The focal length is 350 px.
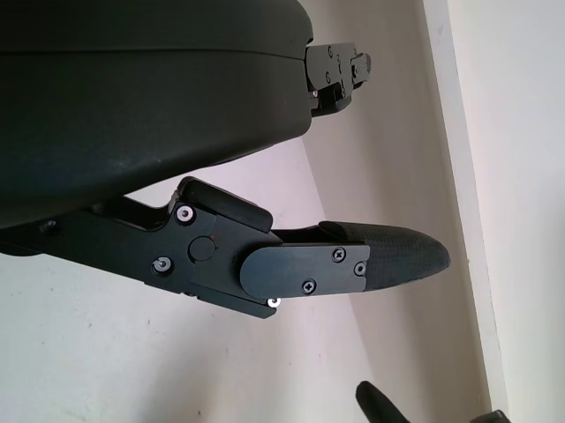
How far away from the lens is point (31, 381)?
148 millimetres

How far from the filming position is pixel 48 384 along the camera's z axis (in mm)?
154

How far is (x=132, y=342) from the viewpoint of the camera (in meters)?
0.206

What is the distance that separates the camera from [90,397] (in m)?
0.171

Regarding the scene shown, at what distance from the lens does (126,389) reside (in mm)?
194

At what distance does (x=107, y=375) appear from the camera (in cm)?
18.4

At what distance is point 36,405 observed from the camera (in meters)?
0.147

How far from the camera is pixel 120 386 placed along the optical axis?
19.0 centimetres
